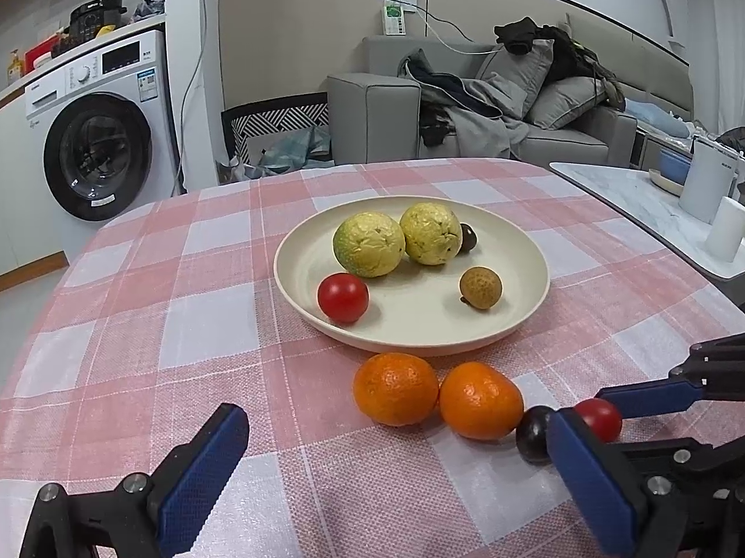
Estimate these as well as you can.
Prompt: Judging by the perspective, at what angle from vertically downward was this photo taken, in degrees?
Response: 55

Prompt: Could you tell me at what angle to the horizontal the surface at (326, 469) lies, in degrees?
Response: 0

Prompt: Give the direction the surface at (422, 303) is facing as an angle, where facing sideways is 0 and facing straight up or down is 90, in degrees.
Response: 89

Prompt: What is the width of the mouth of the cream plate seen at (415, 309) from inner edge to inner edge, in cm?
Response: 19

